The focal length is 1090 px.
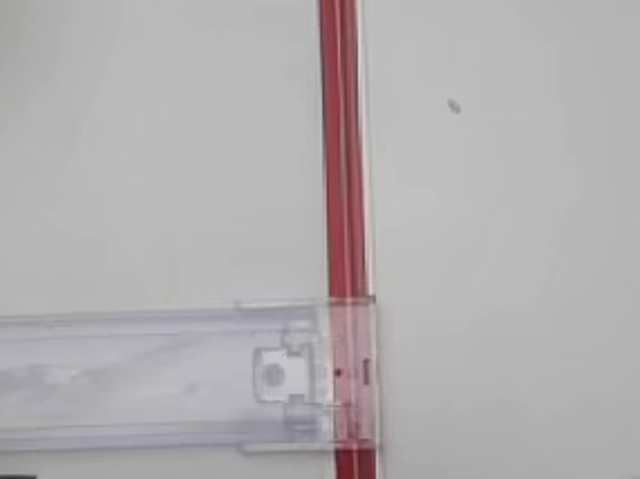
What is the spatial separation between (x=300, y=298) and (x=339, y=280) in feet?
0.036

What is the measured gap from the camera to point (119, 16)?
11.75 inches

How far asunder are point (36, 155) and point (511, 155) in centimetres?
12.6

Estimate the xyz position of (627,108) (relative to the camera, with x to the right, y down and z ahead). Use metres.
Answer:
(0.082, -0.035, 0.292)

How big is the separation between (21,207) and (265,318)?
0.234 ft

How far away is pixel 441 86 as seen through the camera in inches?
11.58

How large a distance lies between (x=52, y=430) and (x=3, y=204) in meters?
0.061

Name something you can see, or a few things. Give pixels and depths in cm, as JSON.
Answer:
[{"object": "red strip", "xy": [336, 115], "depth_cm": 29.3}]

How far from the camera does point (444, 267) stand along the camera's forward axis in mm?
286

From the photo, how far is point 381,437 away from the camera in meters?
0.279

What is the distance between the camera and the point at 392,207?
28.9 cm

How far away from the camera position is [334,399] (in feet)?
0.920

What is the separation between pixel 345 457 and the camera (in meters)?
0.278

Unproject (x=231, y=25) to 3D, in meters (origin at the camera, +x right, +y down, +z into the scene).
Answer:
(-0.024, -0.058, 0.298)

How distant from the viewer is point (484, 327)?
28.3 cm
